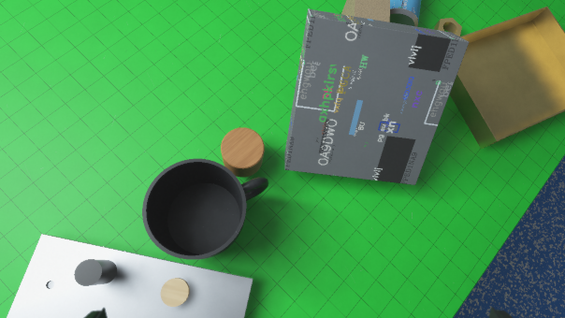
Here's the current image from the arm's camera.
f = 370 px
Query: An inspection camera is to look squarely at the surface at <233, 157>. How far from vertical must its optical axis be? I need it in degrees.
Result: 1
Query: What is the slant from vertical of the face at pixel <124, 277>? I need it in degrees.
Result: 90
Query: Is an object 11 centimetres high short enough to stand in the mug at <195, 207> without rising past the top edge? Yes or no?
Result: no
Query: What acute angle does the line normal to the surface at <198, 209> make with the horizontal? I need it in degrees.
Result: 90
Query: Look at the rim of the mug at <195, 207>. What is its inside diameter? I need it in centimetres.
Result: 8
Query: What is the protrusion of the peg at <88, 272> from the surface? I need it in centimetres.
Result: 4
